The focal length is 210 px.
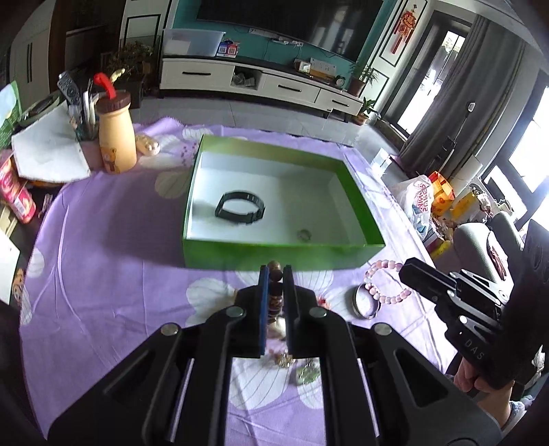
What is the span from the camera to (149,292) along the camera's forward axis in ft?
0.695

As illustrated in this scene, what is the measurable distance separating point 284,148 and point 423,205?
1055 mm

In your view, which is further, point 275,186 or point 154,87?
point 154,87

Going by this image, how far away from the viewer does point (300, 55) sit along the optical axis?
165.3 centimetres

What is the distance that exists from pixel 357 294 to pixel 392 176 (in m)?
1.816

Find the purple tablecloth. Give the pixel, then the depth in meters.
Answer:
(103, 274), 0.197 meters

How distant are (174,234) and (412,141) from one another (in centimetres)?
248.6

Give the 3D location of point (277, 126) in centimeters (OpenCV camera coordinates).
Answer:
(2.0, -72.1, 157.0)

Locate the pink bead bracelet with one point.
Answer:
(384, 281)

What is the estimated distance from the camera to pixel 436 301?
0.386ft

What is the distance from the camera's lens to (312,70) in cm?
177.1

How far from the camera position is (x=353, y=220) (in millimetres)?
363

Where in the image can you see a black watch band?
(240,208)

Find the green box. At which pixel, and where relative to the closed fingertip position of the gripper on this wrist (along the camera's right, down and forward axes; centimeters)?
(275, 254), offset (0.1, 0.8, 11.3)

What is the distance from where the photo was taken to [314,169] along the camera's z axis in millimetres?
414

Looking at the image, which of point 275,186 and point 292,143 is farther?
point 292,143

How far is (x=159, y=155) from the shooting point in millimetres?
361

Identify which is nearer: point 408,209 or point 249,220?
point 249,220

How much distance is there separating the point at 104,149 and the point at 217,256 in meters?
0.277

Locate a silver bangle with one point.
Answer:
(367, 302)

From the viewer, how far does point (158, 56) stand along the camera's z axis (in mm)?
1134

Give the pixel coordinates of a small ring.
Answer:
[304, 234]

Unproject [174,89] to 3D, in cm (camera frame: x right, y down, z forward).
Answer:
(-83.0, -106.4, 137.2)
